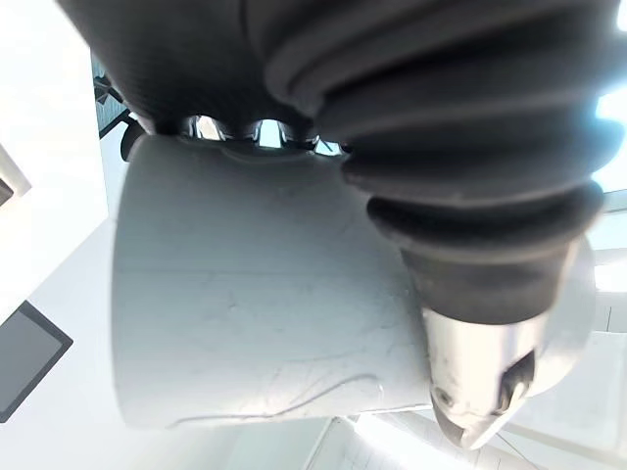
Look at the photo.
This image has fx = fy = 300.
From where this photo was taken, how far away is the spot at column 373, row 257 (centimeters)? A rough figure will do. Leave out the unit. 8
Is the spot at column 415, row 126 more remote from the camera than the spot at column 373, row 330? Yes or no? No
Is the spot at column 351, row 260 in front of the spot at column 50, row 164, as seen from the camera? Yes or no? Yes
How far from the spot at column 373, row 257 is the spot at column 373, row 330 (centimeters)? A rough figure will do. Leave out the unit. 2
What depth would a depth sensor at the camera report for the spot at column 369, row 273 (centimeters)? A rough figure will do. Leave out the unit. 8
